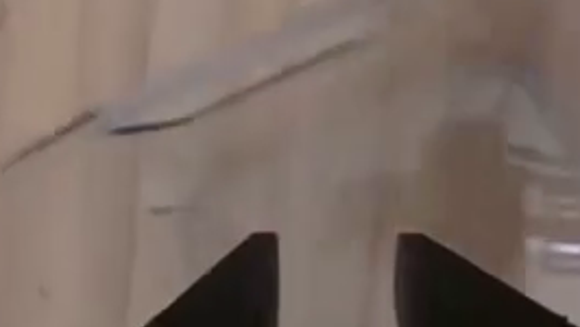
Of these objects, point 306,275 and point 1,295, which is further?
point 1,295

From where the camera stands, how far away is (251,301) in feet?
0.273

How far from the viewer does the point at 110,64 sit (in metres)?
0.270

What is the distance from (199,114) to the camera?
26.2 centimetres

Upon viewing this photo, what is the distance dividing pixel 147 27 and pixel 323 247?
0.106 metres

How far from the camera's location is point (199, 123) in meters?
0.262

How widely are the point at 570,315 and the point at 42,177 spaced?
7.88 inches

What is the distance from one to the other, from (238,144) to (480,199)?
0.287ft

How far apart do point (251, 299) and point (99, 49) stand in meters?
0.208

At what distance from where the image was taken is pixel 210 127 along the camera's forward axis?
0.261 m

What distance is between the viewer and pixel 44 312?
0.279 metres

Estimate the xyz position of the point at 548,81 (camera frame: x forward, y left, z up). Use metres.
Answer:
(0.233, -0.085, 0.027)

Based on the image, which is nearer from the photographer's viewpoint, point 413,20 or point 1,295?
point 413,20

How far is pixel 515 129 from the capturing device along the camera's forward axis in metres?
0.236

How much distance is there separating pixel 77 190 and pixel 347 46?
0.118 metres

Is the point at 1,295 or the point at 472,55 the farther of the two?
the point at 1,295

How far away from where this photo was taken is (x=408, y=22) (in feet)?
0.797

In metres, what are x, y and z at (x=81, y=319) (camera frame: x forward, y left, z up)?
(0.275, 0.081, -0.061)

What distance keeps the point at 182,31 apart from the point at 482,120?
11.4 centimetres

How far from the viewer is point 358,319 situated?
250 millimetres

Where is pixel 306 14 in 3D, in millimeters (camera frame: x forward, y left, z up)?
(252, -6, 53)
